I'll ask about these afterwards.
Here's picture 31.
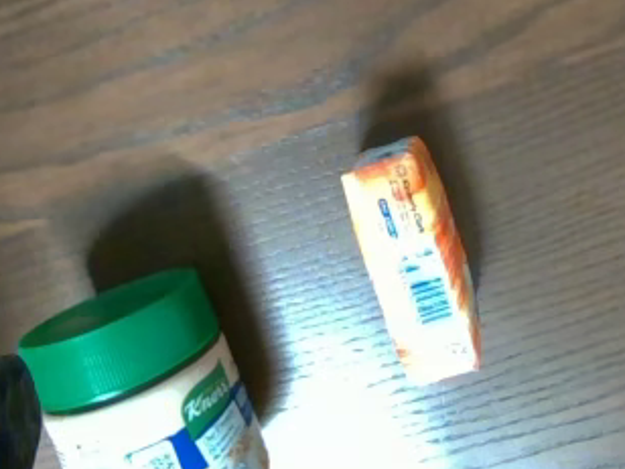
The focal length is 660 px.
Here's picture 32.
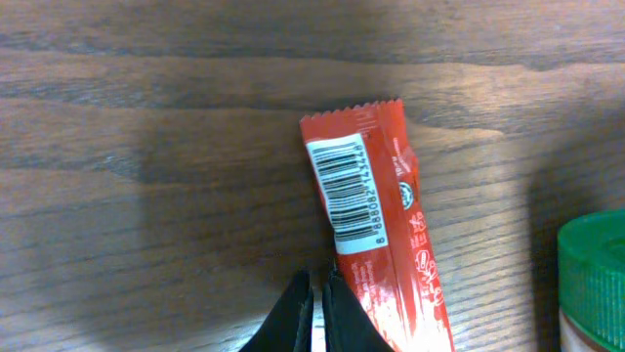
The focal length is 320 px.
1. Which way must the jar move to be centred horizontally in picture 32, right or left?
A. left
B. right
A. left
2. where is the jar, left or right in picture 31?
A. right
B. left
B. left
